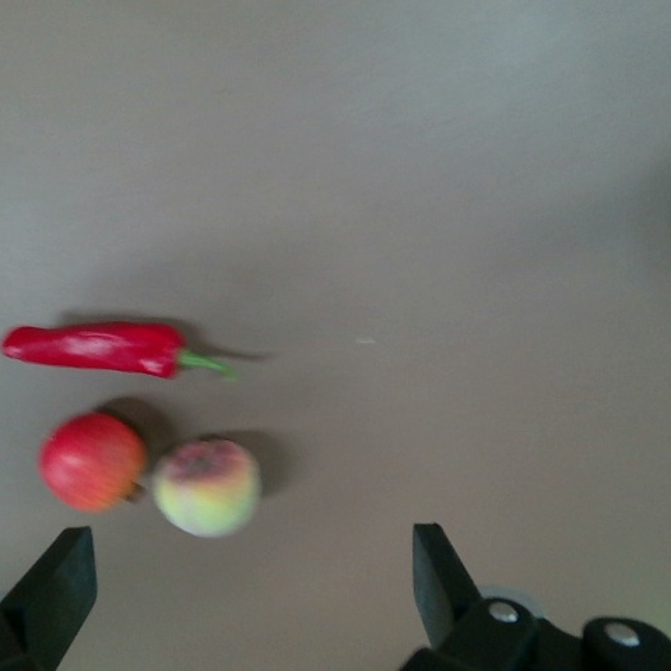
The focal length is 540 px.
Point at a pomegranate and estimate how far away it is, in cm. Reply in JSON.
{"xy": [92, 462], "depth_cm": 40.5}
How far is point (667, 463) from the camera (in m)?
0.442
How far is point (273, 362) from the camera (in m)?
0.440
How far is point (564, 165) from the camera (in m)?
0.380
